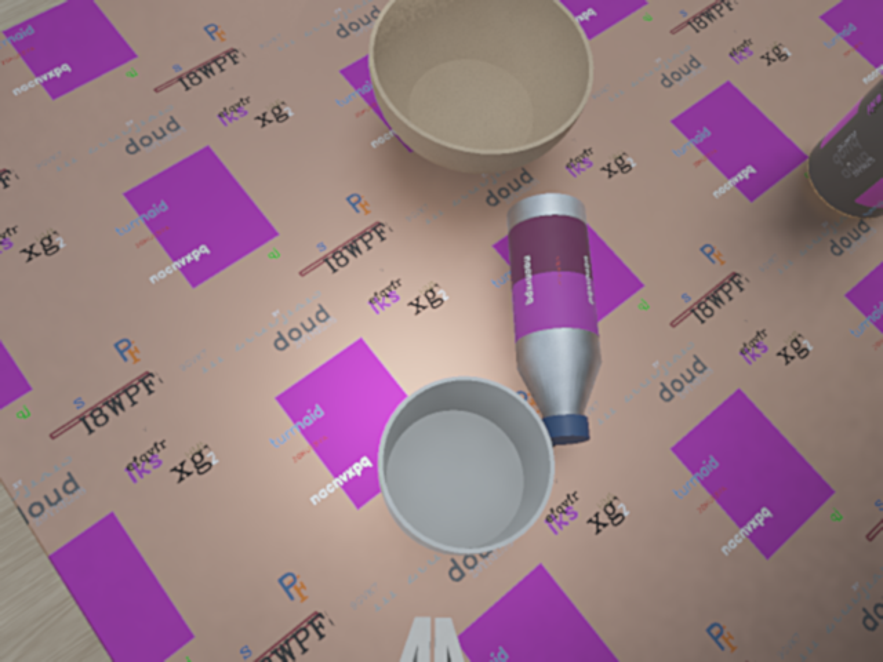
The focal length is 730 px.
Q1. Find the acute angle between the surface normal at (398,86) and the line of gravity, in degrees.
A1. about 50°

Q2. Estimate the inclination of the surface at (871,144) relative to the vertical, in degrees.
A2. about 0°

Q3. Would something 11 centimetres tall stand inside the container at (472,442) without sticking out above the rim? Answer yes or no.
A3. no

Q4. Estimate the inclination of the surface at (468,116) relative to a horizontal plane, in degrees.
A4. about 0°

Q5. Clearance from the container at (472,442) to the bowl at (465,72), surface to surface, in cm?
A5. about 15 centimetres

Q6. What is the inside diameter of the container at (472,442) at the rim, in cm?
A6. about 9 centimetres

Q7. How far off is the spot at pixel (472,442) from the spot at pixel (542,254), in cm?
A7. about 13 centimetres

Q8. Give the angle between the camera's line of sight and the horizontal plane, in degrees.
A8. about 69°

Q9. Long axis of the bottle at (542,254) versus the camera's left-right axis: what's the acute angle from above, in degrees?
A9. about 88°

